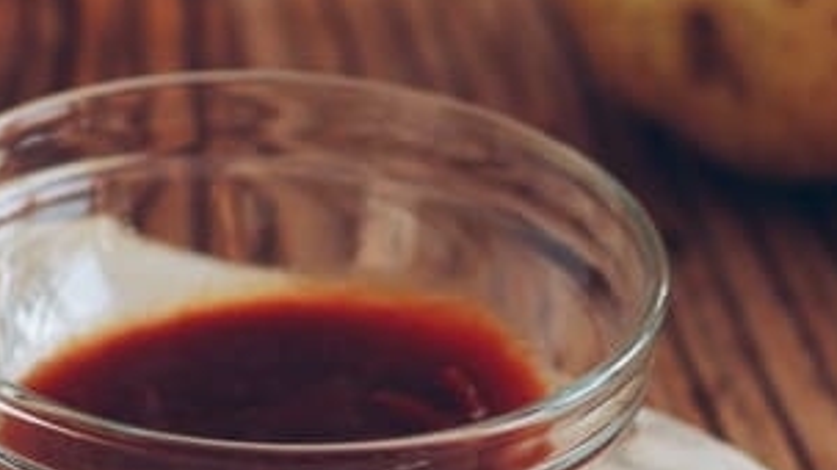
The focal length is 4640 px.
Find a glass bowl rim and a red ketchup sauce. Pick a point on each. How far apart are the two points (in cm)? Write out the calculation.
Glass bowl rim: pixel (291, 454), depth ≈ 51.1 cm
Red ketchup sauce: pixel (302, 369), depth ≈ 55.4 cm
Difference across the image ≈ 0.7 cm
Depth difference = 55.4 - 51.1 = 4.3 cm
Distance = √(difference across the image² + depth difference²) = √(0.7² + 4.3²) = 4.4 cm
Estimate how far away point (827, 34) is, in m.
0.647
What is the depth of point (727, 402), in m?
0.609
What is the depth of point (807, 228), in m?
0.658
